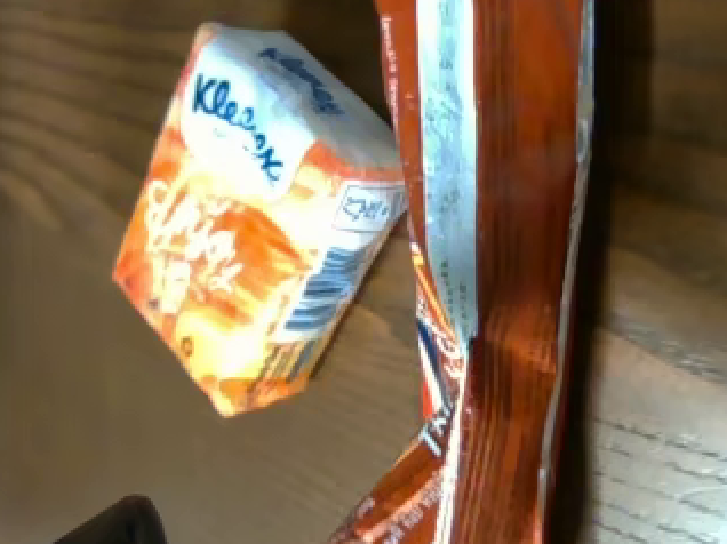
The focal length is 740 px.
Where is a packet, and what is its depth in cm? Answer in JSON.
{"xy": [270, 204], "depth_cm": 14.3}
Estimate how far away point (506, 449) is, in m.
0.12
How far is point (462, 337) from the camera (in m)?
0.12
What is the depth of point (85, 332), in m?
0.26
